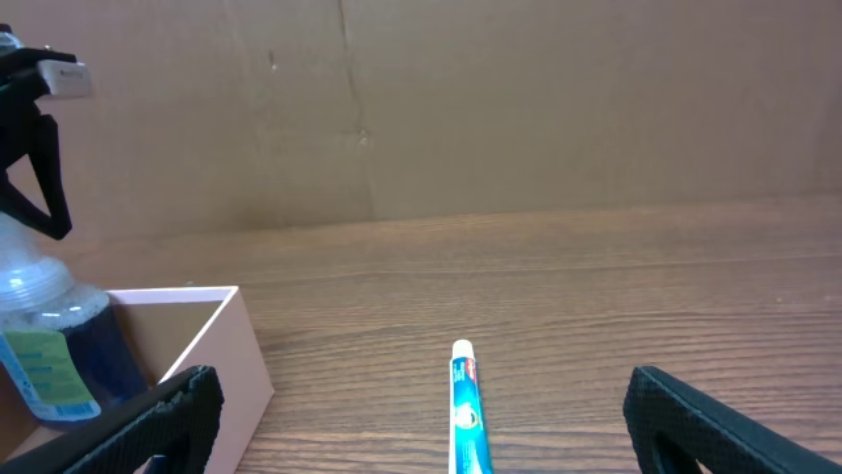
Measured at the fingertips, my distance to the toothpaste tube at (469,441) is 0.205 metres.
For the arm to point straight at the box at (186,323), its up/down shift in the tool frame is 0.123 metres down.
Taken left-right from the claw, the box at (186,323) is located 0.177 metres to the left.
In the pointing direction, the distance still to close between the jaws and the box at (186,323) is 0.193 metres.
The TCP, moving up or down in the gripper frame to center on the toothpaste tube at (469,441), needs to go 0.162 metres down.
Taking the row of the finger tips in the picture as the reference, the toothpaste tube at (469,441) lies below it.
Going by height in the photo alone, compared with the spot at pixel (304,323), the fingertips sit lower.
